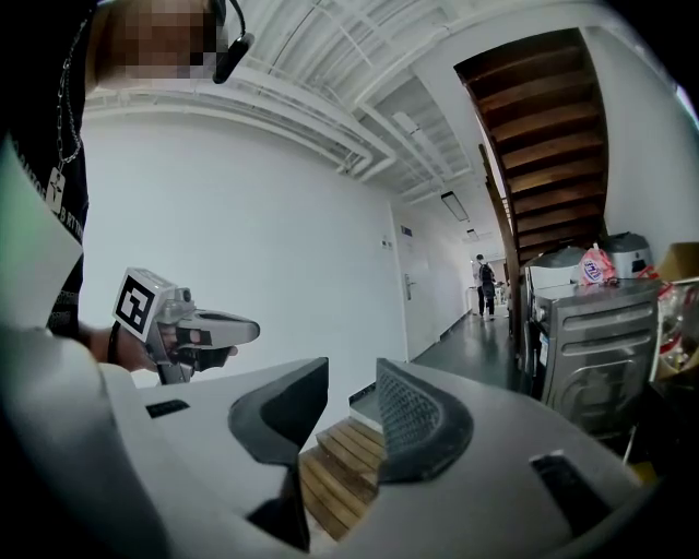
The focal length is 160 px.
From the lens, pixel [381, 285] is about 5.7 feet away.
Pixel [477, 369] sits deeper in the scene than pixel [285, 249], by 1.1 feet.
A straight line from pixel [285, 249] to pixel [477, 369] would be 7.4 feet long.
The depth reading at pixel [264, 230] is 3.3 feet.
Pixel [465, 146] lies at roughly 4.2 feet from the camera.
